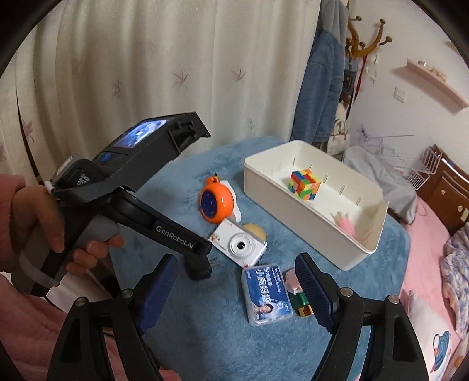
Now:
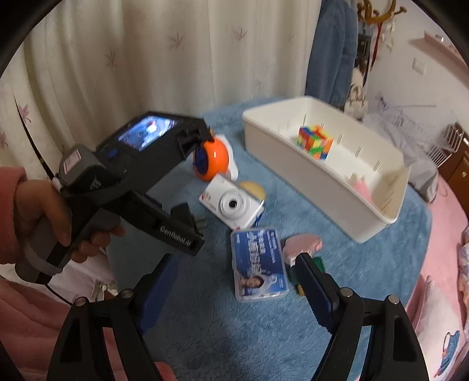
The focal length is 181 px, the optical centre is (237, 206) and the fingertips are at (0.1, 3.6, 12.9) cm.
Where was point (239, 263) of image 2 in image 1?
[251, 295]
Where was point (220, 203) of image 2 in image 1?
[230, 245]
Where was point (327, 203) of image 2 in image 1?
[318, 240]
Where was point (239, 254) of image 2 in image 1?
[251, 287]
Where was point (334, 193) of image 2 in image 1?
[324, 233]
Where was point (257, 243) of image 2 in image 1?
[265, 278]
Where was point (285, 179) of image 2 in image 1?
[280, 220]
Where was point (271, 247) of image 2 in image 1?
[276, 280]
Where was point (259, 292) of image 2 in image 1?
[270, 316]
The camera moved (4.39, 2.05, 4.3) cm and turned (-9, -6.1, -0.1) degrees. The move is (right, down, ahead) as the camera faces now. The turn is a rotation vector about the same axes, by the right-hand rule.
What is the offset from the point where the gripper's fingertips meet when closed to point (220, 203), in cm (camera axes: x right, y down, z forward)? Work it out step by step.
In image 1: (230, 245)
Lens distortion: small
With the camera's turn undone = (230, 245) rotated by (9, 6.1, 0.1) degrees = (249, 216)
Disparity in x = 249 − 220 = 29 px
Pixels from centre = 249 − 237 = 12 px
Depth = (focal length × move right − pixels from centre × move ahead) ÷ disparity = (181 × 4.39 − 12 × 4.3) ÷ 29 = (794.59 − 51.6) ÷ 29 = 742.99 ÷ 29 = 25.6 cm
Right of the camera = (x − centre x) × depth ÷ focal length = (220 − 237) × 25.6 ÷ 181 = -2.4 cm
Down from the camera = (y − centre y) × depth ÷ focal length = (203 − 206) × 25.6 ÷ 181 = -0.4 cm
Offset = (right, down, depth) − fingertips = (-2.4, -0.4, 25.6) − (0.1, 3.6, 12.9) = (-2.5, -4.0, 12.7) cm
Between the fingers? no
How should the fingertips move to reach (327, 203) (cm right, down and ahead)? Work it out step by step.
In image 1: (318, 240)
Lens distortion: small
With the camera's turn undone = (318, 240) rotated by (9, 6.1, 0.1) degrees = (341, 212)
Disparity in x = 341 − 327 = 14 px
Pixels from centre = 341 − 237 = 104 px
Depth = (focal length × move right − pixels from centre × move ahead) ÷ disparity = (181 × 4.39 − 104 × 4.3) ÷ 14 = (794.59 − 447.2) ÷ 14 = 347.39 ÷ 14 = 24.8 cm
Right of the camera ≈ 13.5 cm
Down from the camera ≈ -0.5 cm
Offset = (right, down, depth) − fingertips = (13.5, -0.5, 24.8) − (0.1, 3.6, 12.9) = (13.4, -4.1, 11.9) cm
Between the fingers? no
